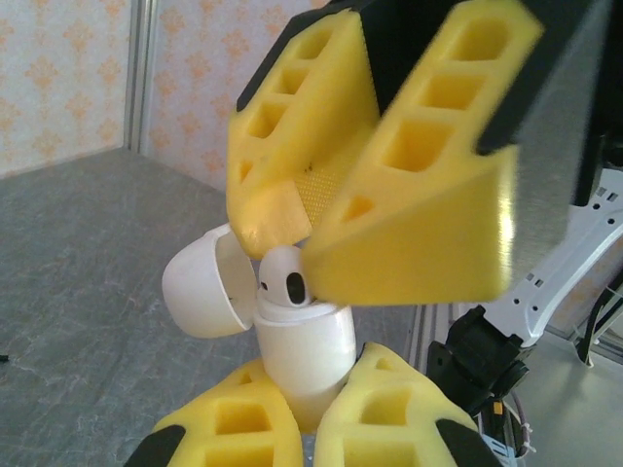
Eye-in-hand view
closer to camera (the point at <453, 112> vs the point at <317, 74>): point at <453, 112>
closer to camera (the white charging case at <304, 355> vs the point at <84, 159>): white charging case at <304, 355>
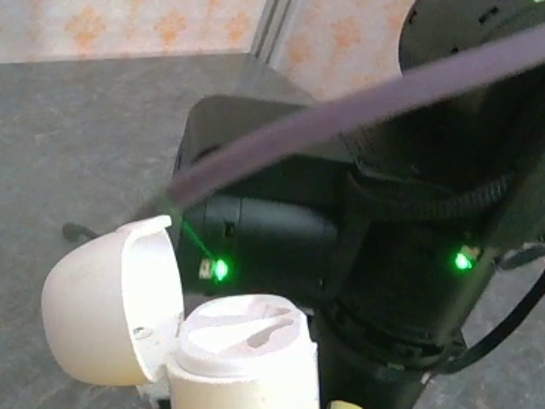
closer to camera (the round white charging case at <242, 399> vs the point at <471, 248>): round white charging case at <242, 399>
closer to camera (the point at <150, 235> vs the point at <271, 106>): point at <150, 235>
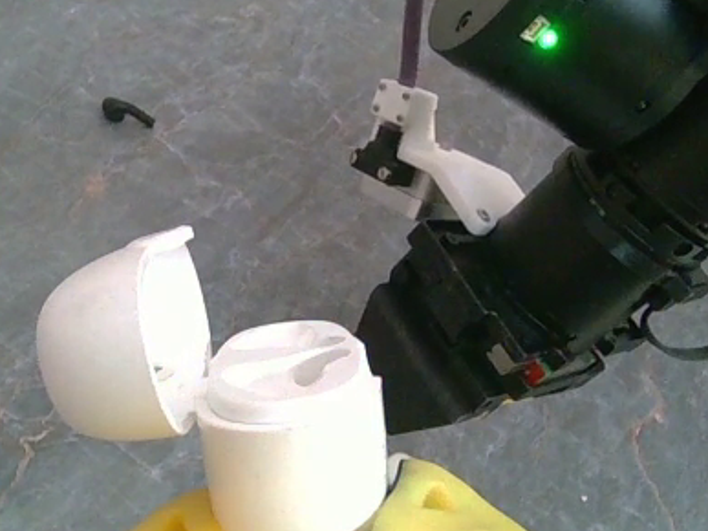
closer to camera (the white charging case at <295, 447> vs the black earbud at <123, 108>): white charging case
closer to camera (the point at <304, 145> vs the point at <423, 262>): point at <423, 262>
